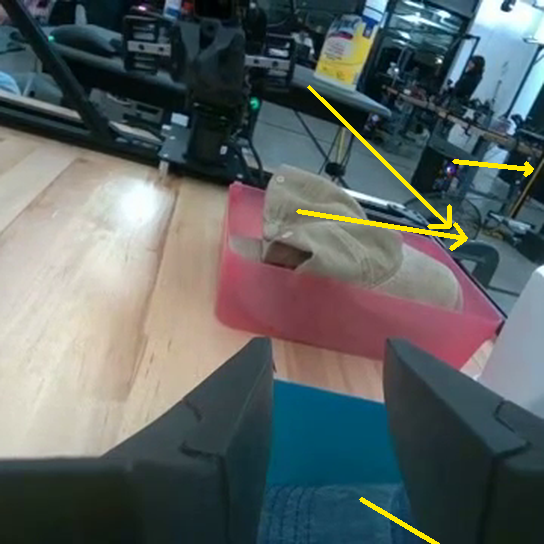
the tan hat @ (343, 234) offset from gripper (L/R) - Right: 4 cm
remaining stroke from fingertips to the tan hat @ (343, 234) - 30 cm
